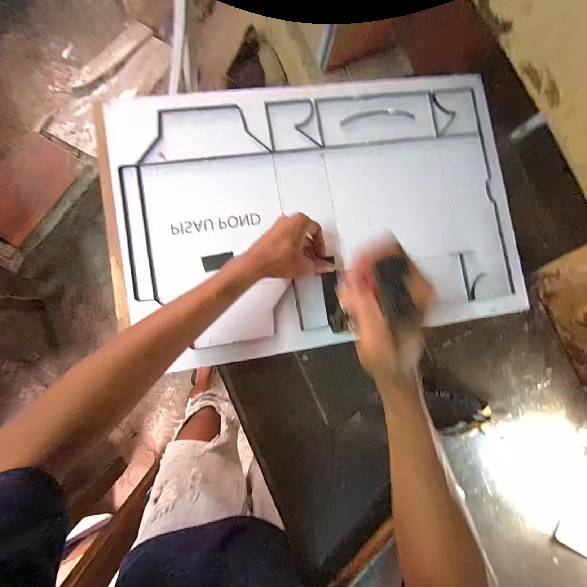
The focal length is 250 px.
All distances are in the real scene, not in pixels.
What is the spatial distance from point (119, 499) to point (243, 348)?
1182 mm

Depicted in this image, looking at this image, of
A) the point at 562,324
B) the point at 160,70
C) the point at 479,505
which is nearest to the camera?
the point at 562,324

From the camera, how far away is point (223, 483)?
47.0 cm

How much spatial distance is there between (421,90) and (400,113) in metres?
0.064

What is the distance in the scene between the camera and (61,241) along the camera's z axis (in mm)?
998

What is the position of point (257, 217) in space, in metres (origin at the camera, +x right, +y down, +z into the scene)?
(-0.056, -0.118, 0.385)

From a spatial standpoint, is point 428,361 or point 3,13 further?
point 3,13

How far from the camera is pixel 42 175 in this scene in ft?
3.353

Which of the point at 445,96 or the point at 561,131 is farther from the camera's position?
the point at 445,96

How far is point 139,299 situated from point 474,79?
67.4 cm

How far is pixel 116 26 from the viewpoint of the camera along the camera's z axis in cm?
130.2

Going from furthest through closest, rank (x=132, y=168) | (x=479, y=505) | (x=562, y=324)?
(x=479, y=505) > (x=132, y=168) > (x=562, y=324)

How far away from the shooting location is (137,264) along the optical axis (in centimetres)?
35.9

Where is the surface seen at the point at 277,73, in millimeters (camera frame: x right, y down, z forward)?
(-50, -676, 766)

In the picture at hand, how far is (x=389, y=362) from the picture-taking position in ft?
0.604

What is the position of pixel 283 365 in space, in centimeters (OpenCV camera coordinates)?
(-1.5, 11.5, 40.0)

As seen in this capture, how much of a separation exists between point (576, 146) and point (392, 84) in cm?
31.7

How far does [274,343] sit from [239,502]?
315 millimetres

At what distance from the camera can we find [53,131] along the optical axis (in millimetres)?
992

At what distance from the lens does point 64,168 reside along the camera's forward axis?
3.405ft

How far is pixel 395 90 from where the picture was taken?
0.437m

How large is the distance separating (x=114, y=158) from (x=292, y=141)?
10.37 inches

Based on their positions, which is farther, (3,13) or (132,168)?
(3,13)
